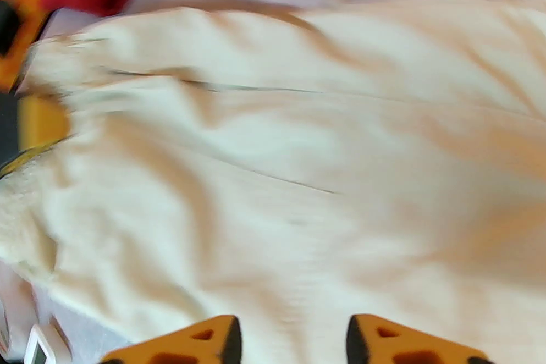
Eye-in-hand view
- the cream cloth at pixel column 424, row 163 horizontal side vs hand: Right.
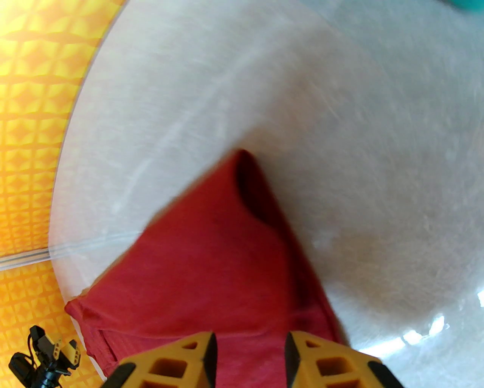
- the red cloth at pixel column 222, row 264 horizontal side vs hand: Left.
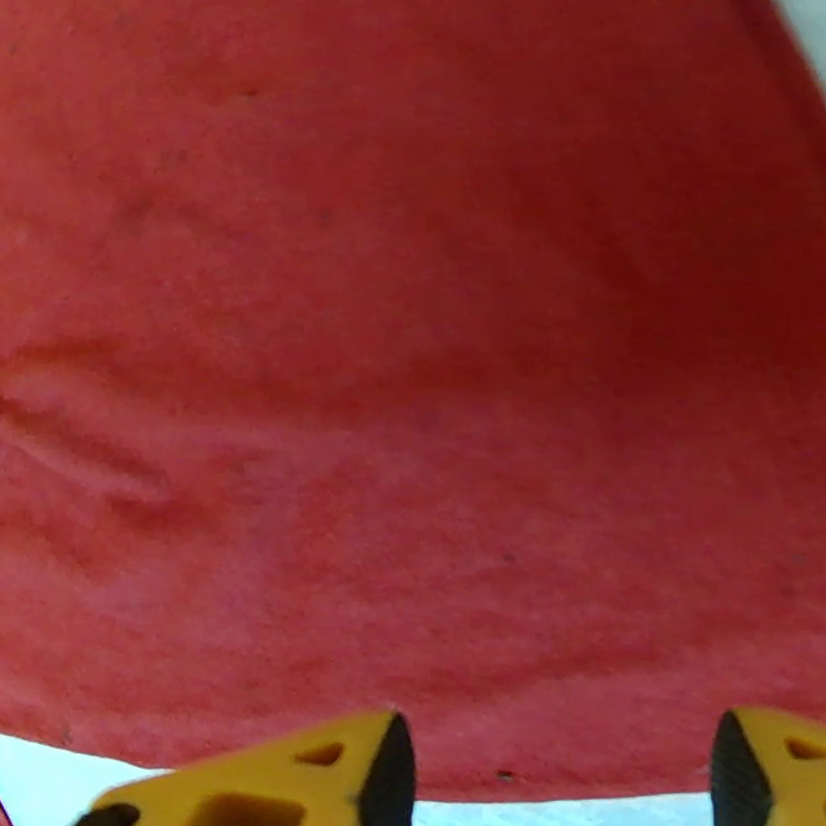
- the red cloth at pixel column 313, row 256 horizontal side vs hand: Left.
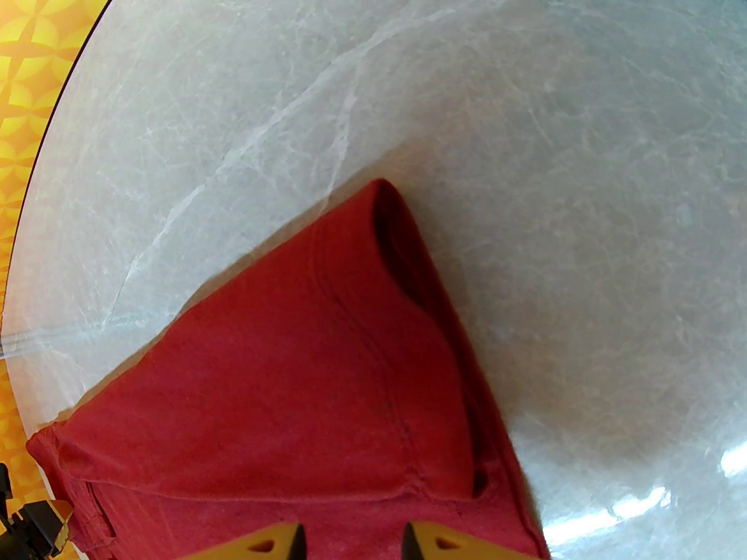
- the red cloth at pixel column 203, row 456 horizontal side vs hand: Left.
